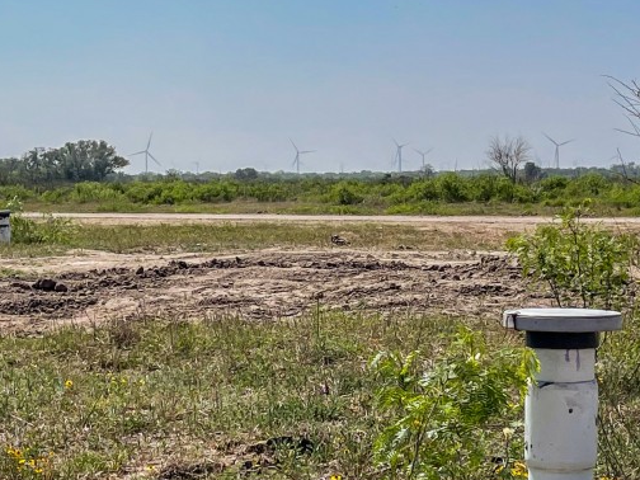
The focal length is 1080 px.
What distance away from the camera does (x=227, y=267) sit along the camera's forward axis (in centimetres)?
1630

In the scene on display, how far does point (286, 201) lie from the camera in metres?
55.8

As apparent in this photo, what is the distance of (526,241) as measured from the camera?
8.98 m

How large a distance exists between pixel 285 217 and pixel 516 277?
23095mm

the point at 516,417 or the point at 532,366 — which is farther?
the point at 516,417

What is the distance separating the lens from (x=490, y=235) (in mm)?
25855

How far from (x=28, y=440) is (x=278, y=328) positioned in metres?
4.44

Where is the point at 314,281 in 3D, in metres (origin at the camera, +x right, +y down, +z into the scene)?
(-0.08, 0.56, 14.62)

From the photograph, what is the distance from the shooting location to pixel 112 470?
5.76 m

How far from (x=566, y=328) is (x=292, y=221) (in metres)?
29.9

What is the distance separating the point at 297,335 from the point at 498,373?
19.9 ft

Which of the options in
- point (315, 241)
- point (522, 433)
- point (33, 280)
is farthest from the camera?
point (315, 241)

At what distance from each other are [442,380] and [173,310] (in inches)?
333

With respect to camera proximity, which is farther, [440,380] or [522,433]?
[522,433]

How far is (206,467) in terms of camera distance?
578 cm

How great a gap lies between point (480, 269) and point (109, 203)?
4113cm

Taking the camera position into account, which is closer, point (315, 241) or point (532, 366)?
point (532, 366)

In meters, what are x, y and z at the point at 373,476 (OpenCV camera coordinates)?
(0.28, 1.22, 5.53)

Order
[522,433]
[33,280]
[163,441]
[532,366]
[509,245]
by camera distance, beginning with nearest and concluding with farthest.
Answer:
[532,366], [522,433], [163,441], [509,245], [33,280]

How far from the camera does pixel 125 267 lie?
16.7 metres

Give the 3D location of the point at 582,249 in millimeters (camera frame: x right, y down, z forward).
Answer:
(2164, 78, 8859)

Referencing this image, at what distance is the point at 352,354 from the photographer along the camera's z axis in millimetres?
8897

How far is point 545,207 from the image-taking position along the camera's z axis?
1657 inches
